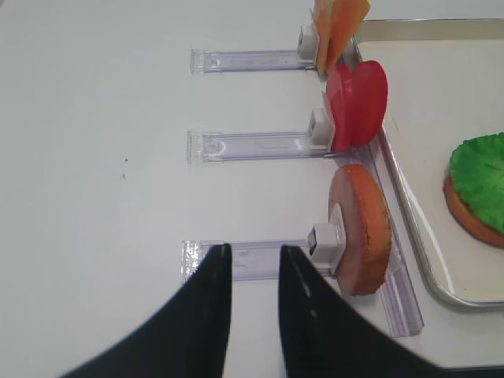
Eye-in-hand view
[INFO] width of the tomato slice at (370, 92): 1.1 inches
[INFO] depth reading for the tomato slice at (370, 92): 13.6 inches
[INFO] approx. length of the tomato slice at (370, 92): 3.0 inches
